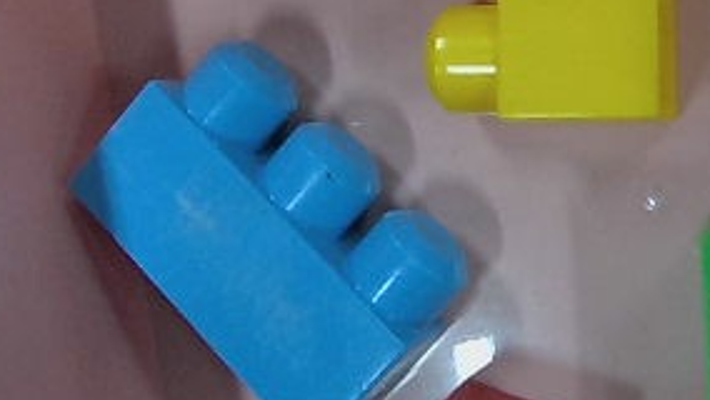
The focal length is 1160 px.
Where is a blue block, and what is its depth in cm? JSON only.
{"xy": [233, 223], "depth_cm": 28.4}
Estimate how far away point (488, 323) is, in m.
0.30
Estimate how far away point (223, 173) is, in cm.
28.5
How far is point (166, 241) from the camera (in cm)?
28.9
